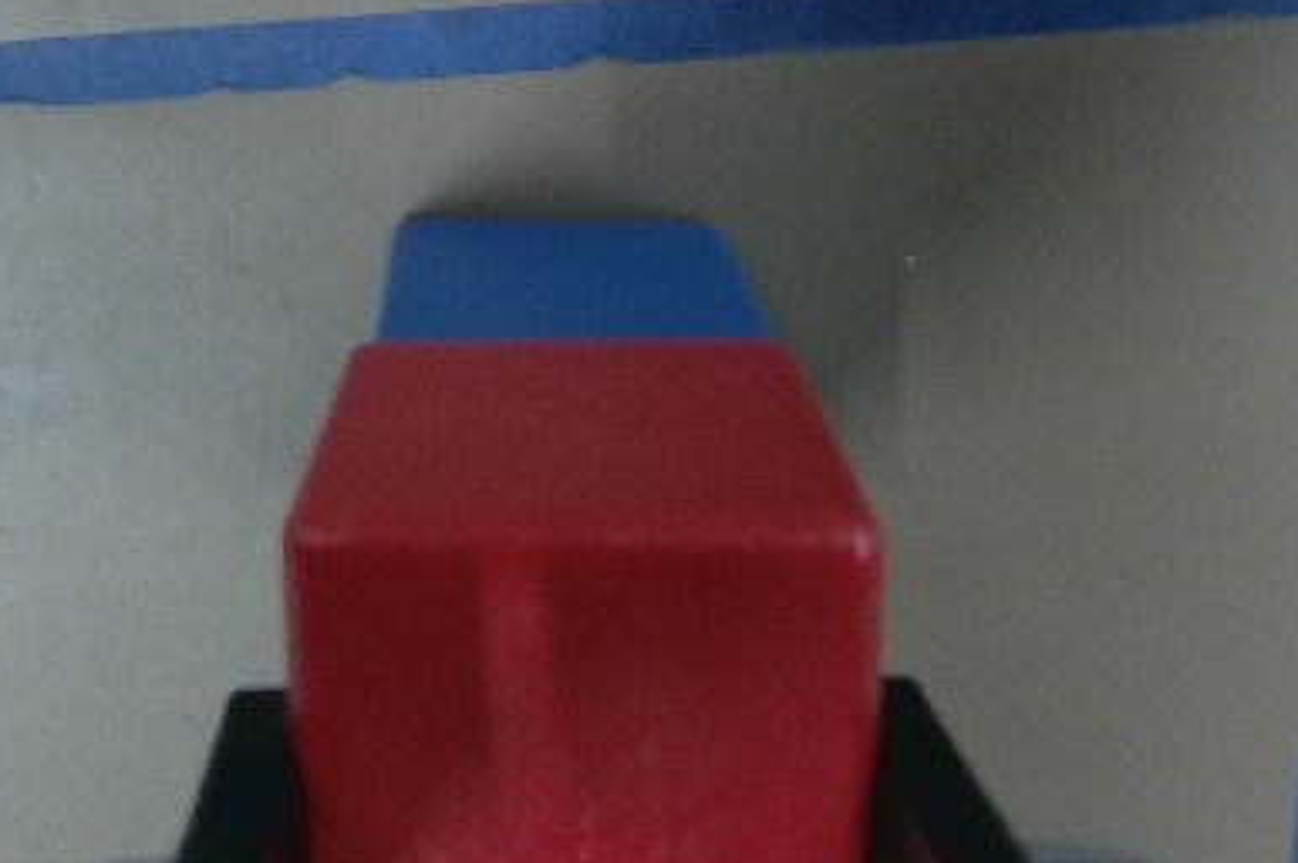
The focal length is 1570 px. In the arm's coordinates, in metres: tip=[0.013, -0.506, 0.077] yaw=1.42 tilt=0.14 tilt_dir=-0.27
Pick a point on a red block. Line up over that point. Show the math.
Red block: pixel (581, 675)
Where the gripper would land: (567, 766)
Error right in the picture ~ 0.000 m
Error up in the picture ~ 0.020 m
Picture right, in the arm's axes = (cos(yaw), sin(yaw)) = (cos(1.42), sin(1.42)) = (0.150, 0.989)
Picture up, in the arm's axes = (-sin(yaw), cos(yaw)) = (-0.989, 0.150)
Move = error right * picture right + error up * picture up = 0.000 * (0.150, 0.989) + 0.020 * (-0.989, 0.150) = (-0.020, 0.003) m
Goal = tip + move = (0.013, -0.506) + (-0.020, 0.003) = (-0.007, -0.503) m
Length of the move = sqrt((-0.020)**2 + 0.003**2) = 0.02022 m
Lined up to begin with (within 0.02 m)? 0.02022 >= 0.02, so no
